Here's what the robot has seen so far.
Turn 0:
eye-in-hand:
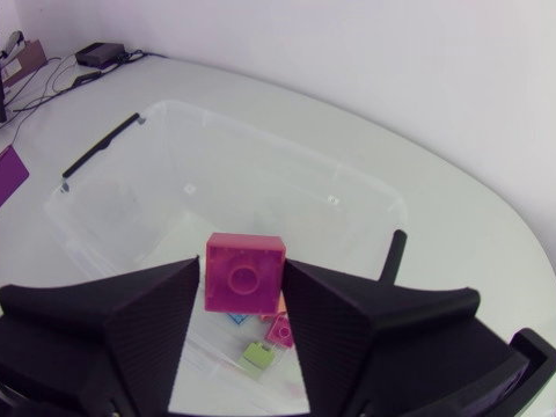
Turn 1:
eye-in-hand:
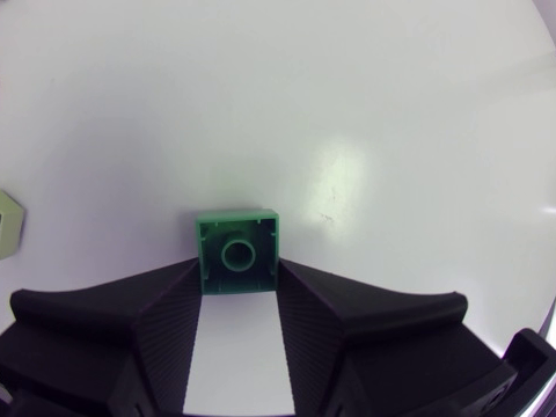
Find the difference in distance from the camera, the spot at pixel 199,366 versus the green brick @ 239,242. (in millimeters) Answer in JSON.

{"value_mm": 29}

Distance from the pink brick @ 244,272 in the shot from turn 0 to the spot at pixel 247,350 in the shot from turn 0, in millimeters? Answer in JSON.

{"value_mm": 181}

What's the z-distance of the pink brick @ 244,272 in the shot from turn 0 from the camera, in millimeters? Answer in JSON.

{"value_mm": 126}

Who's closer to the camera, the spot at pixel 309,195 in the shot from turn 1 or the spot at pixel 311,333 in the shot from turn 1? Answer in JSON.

{"value": "spot at pixel 311,333 in the shot from turn 1"}

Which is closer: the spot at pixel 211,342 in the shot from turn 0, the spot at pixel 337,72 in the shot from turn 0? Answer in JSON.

{"value": "spot at pixel 211,342 in the shot from turn 0"}

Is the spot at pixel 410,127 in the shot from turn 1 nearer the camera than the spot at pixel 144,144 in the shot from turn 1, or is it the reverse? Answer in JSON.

{"value": "spot at pixel 144,144 in the shot from turn 1"}

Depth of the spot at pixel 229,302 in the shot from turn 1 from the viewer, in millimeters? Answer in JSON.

{"value_mm": 129}

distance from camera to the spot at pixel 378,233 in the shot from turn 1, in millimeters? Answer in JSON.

{"value_mm": 138}

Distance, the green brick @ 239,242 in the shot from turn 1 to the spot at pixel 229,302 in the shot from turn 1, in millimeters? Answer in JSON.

{"value_mm": 46}

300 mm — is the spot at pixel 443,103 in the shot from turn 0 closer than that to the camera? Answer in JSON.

{"value": false}

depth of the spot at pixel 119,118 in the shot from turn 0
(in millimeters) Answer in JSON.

{"value_mm": 513}

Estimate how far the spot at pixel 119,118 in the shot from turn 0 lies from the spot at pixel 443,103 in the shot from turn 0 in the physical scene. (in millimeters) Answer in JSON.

{"value_mm": 720}

